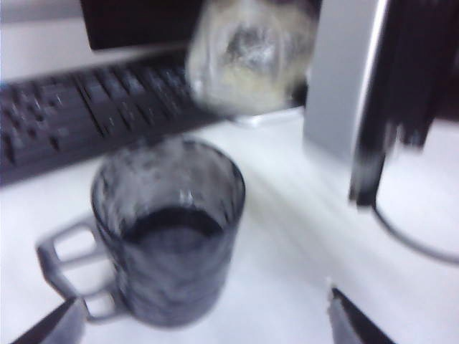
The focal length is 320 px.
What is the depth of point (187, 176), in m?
0.211
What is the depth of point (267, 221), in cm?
27.9
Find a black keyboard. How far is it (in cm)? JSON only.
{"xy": [61, 120], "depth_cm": 30.0}
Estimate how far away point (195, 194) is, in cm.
22.1
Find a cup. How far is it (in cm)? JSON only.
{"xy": [168, 197], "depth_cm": 22.4}
